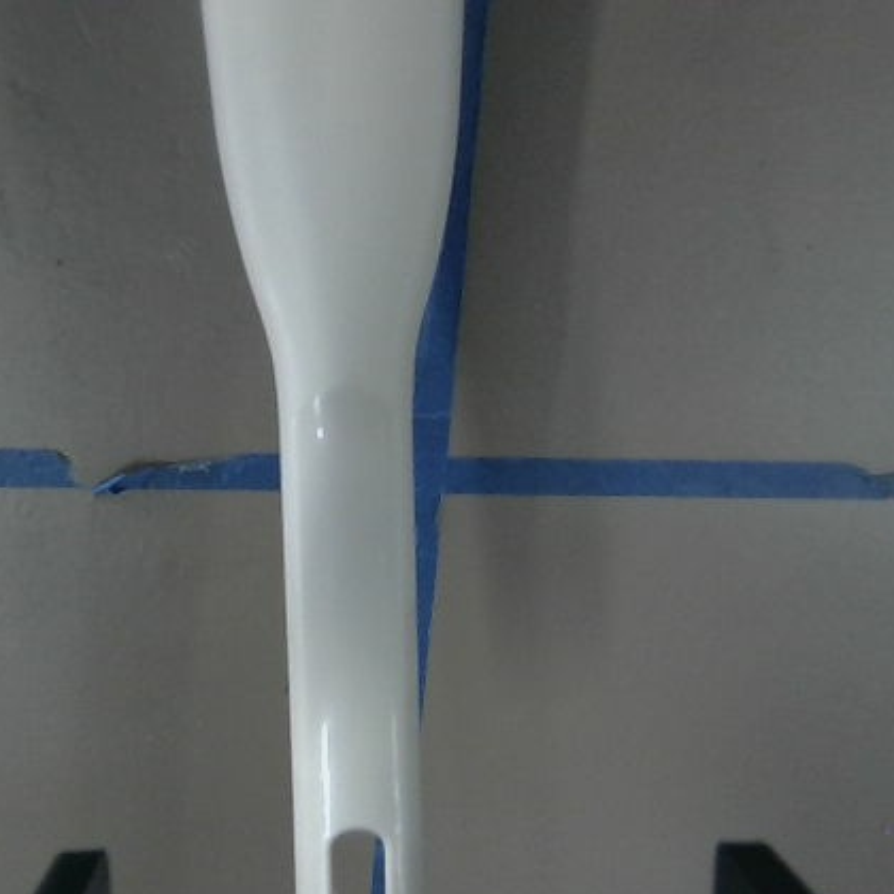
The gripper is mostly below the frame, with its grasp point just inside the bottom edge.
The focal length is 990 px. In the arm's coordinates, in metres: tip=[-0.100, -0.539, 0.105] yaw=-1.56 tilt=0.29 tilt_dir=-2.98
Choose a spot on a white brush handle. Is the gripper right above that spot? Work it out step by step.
White brush handle: pixel (333, 90)
Spot straight below the gripper: (398, 808)
Gap right in the image ~ -0.008 m
Gap up in the image ~ 0.117 m
Image right, in the arm's axes = (cos(yaw), sin(yaw)) = (cos(-1.56), sin(-1.56)) = (0.011, -1.000)
Image up, in the arm's axes = (-sin(yaw), cos(yaw)) = (1.000, 0.011)
Move = gap right * image right + gap up * image up = -0.008 * (0.011, -1.000) + 0.117 * (1.000, 0.011) = (0.117, 0.009) m
New position = tip + move = (-0.100, -0.539) + (0.117, 0.009) = (0.017, -0.530) m
Length of the move = sqrt(0.117**2 + 0.009**2) = 0.117 m
Lined up (within 0.02 m)? 0.117 >= 0.02, so no
